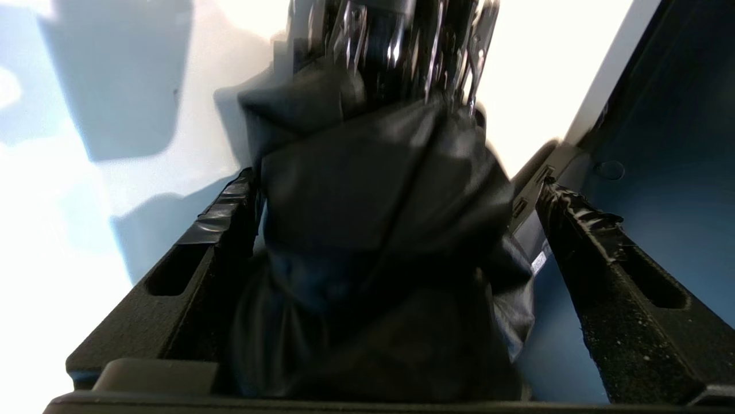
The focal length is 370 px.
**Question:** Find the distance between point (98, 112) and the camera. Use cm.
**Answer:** Roughly 9.4 centimeters from the viewpoint.

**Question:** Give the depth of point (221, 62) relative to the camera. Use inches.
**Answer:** Maybe 4.0 inches.

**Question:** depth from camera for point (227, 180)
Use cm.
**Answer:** It's roughly 12.6 centimeters from the lens.

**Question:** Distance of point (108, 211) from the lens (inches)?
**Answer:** Around 4.5 inches.

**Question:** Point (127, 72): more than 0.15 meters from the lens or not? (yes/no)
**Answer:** No.

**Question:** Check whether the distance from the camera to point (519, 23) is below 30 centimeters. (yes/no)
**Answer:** Yes.

